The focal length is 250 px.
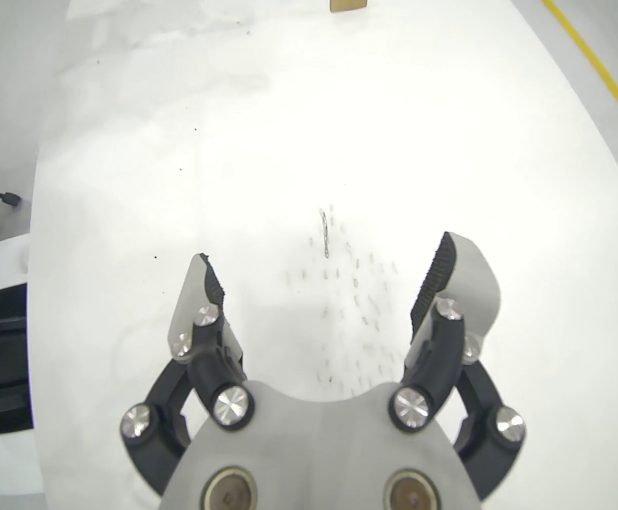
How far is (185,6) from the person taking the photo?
276 mm

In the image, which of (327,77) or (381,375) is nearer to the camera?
(381,375)

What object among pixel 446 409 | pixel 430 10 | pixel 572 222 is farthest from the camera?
pixel 430 10

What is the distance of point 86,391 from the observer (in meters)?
0.192

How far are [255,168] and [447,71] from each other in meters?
0.225

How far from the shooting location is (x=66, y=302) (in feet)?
0.682

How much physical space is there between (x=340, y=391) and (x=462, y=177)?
0.679 ft

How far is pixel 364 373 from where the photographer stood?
7.17 inches

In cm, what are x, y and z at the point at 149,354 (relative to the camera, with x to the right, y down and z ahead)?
(-12.6, 7.8, 19.5)

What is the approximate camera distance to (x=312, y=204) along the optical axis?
210 millimetres

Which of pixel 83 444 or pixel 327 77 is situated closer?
pixel 83 444

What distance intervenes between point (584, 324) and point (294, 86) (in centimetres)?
33.7

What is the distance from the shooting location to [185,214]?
21.7cm

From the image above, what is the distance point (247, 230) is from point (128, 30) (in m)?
0.326

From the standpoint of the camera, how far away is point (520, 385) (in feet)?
0.574

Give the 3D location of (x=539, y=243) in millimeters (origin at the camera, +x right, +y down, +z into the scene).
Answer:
(197, -10, 195)

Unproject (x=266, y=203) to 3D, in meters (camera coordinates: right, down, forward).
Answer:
(-0.036, -0.046, 0.213)

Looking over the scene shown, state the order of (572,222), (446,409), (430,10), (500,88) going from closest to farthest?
(446,409) → (572,222) → (500,88) → (430,10)

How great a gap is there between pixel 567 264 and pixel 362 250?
6.87 inches

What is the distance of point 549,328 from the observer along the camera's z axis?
0.596 ft

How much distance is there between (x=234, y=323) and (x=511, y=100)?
1.117ft

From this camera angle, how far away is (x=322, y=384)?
7.18 inches
